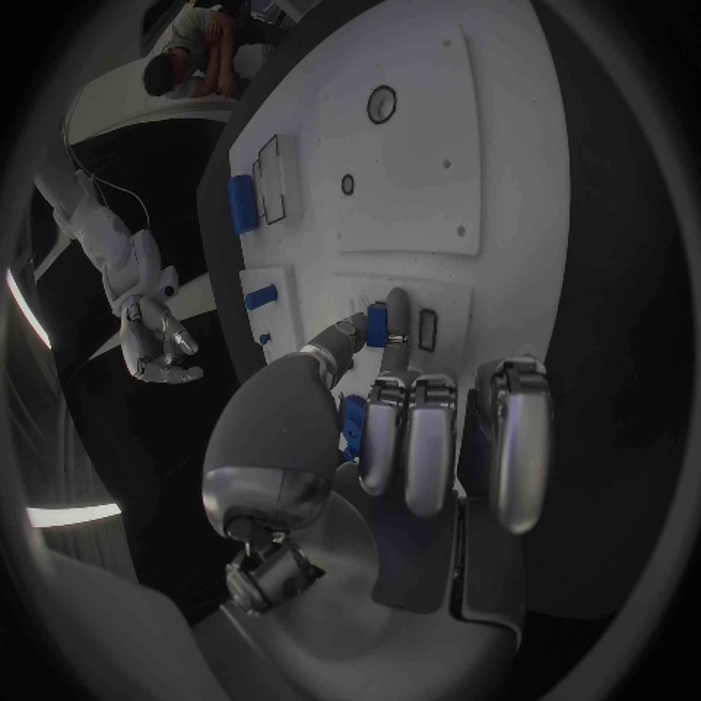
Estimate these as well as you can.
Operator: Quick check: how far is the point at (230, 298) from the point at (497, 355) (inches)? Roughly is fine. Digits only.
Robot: 21
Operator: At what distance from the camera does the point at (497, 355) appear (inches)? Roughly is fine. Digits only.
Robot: 4
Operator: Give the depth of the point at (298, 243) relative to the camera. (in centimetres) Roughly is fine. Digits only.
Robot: 19
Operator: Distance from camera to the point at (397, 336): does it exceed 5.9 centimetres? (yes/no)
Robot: yes
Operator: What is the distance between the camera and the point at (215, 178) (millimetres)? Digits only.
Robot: 307
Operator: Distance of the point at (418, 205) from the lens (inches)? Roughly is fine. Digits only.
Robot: 4
